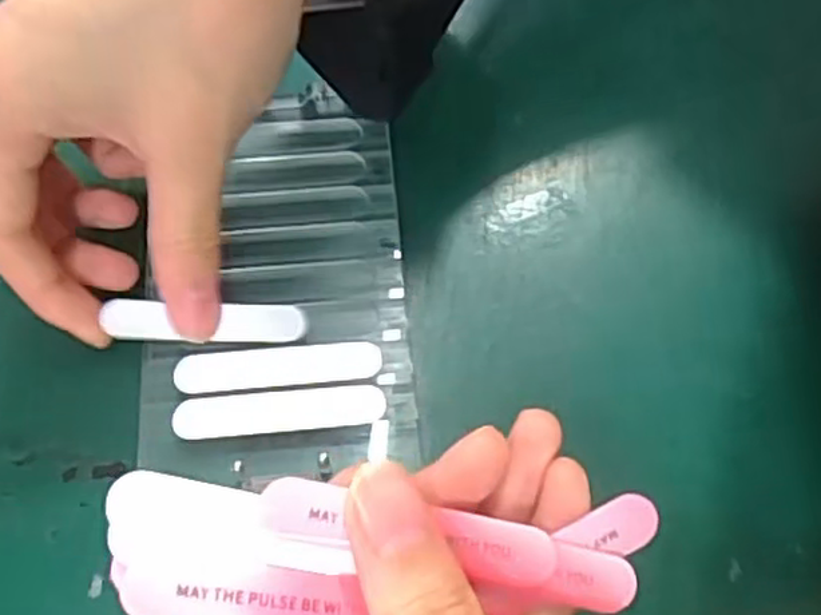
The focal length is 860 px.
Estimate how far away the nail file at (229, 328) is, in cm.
22.0
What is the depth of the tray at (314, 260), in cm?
23.3
